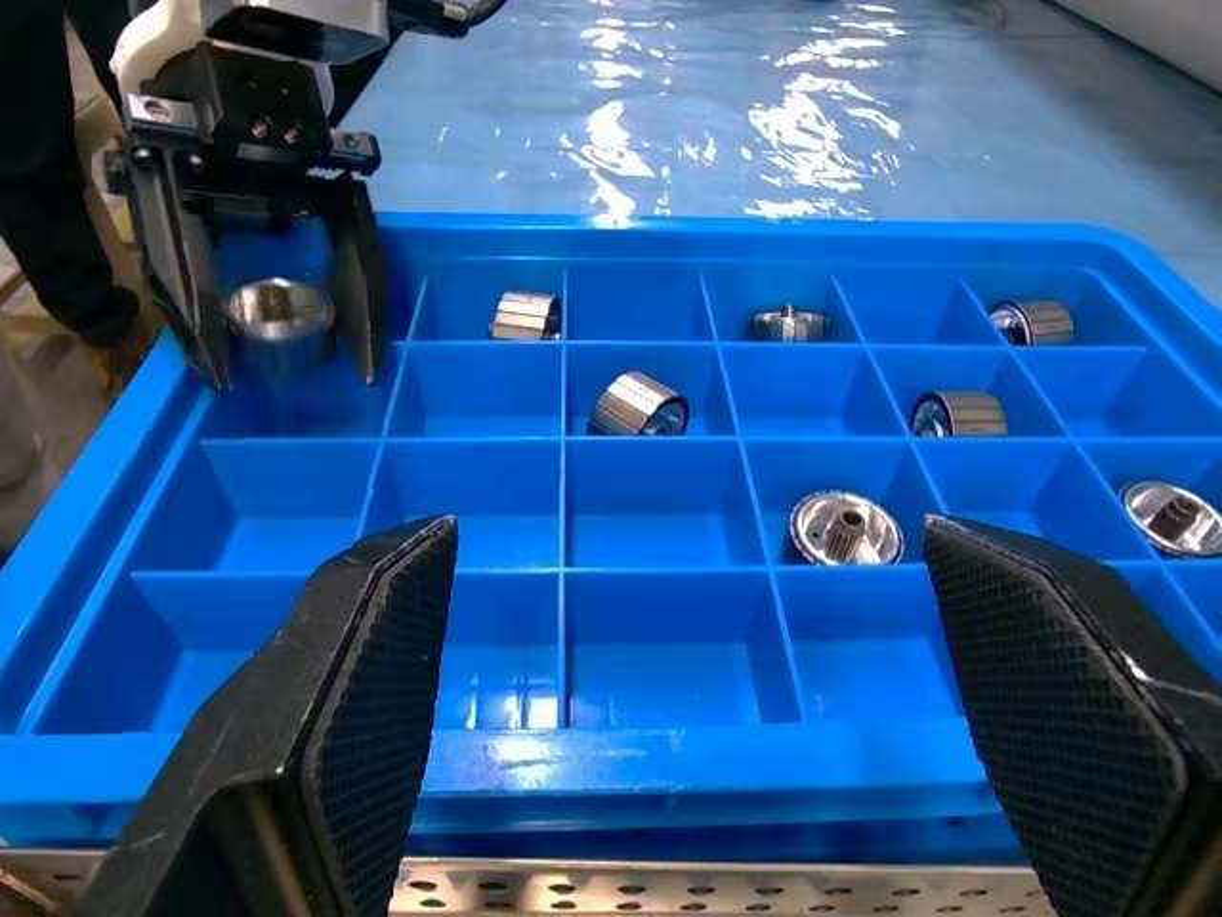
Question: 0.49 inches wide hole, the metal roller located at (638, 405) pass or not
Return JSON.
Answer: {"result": false}

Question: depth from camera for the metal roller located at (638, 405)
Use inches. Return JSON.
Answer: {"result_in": 9.5}

